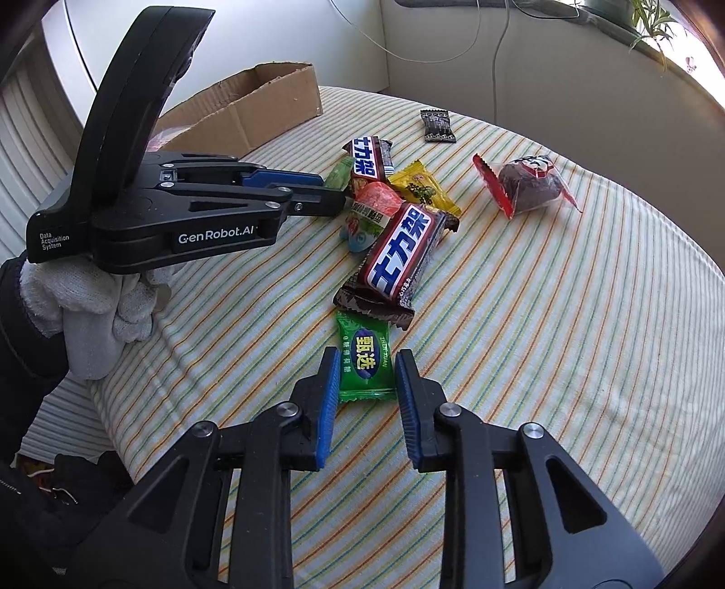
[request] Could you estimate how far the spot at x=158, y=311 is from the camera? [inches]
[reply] Approx. 6.1 inches
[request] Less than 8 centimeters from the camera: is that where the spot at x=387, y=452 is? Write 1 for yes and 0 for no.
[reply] 0
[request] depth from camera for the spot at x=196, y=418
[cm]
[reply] Approx. 11.6 centimeters
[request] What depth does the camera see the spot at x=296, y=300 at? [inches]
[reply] Approx. 5.9 inches
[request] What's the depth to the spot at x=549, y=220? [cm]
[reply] Approx. 16.1 centimeters
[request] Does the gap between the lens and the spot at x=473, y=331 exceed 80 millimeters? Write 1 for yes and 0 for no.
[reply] 1
